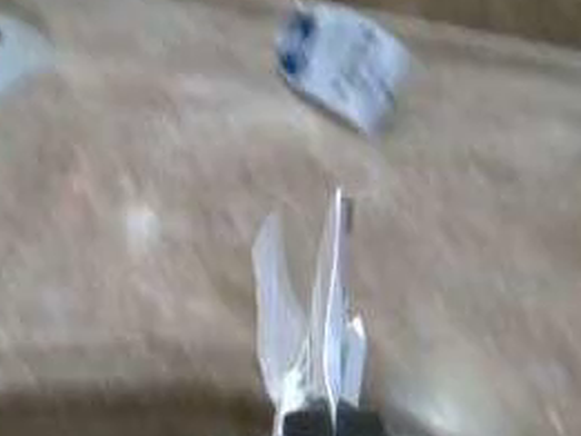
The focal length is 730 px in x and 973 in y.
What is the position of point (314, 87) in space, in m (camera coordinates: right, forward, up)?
(0.017, 0.506, 0.068)

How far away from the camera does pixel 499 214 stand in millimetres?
391

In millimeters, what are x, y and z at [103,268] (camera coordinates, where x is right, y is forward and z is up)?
(-94, 366, -19)

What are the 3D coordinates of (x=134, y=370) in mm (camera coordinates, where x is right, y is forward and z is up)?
(-68, 319, -50)

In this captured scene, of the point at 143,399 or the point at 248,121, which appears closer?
the point at 143,399

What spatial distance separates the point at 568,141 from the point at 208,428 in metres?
0.265

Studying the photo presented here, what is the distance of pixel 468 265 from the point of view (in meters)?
0.358

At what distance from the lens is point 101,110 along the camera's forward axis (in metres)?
0.505

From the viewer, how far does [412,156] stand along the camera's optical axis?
1.457 ft

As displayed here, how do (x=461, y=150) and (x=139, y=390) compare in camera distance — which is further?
(x=461, y=150)

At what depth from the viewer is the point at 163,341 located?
1.059 feet

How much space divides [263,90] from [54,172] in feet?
0.514

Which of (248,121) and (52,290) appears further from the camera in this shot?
(248,121)

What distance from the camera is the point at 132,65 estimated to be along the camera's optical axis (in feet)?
1.846

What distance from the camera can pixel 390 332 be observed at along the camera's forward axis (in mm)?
325

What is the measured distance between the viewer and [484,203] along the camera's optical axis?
0.399 m

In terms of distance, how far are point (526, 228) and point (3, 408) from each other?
0.263 m

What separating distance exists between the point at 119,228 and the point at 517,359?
0.211m

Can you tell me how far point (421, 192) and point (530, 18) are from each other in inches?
8.05

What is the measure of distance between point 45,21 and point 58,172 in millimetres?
243

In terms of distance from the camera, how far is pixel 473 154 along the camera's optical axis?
0.444 m
